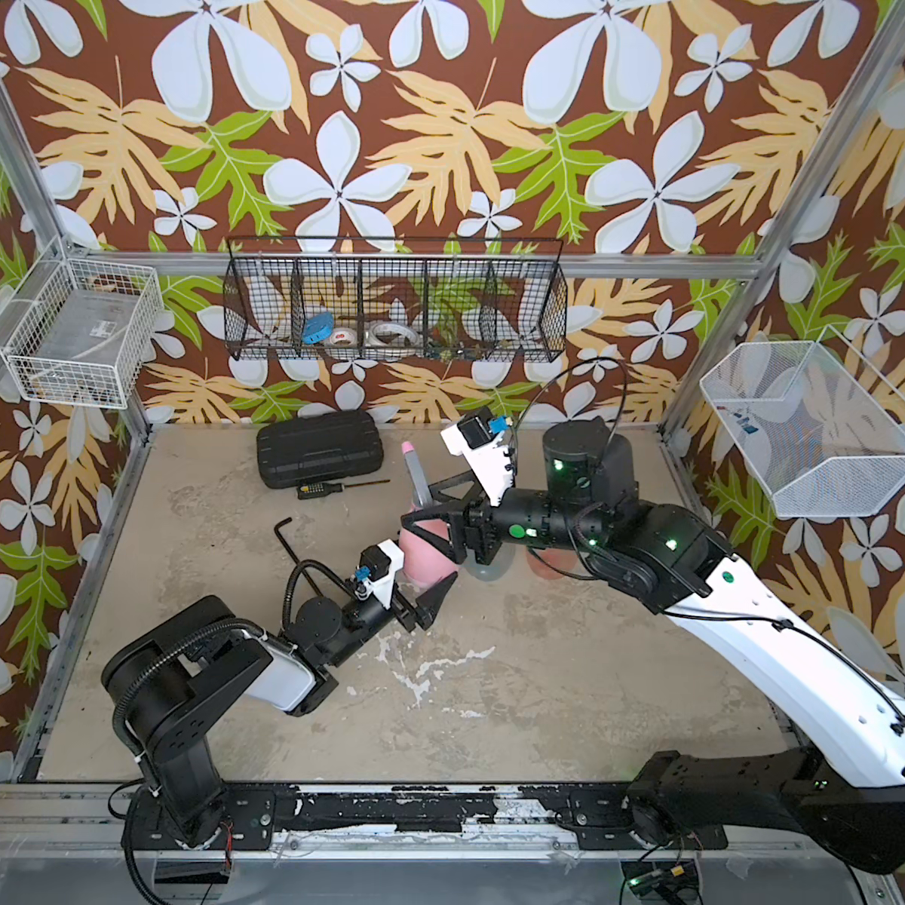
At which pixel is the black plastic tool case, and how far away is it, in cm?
(334, 444), 112.9 cm
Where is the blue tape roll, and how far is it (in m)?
(318, 329), 0.966 m
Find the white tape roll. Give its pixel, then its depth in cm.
(389, 335), 100.5 cm
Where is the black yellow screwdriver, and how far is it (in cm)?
(308, 490), 109.5 cm
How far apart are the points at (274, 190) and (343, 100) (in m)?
0.171
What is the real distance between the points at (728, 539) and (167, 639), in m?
1.052
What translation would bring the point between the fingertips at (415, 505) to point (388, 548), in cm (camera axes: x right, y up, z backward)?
-2.9, -5.6, -6.7
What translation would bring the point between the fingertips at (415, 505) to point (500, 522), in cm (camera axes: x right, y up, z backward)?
7.9, -1.3, 7.7
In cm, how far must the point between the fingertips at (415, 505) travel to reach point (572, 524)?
17.8
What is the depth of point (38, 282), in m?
0.875
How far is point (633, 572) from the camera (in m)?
0.448
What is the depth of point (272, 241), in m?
0.939
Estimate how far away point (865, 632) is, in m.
0.759
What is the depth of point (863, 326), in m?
0.762
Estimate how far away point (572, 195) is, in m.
0.879
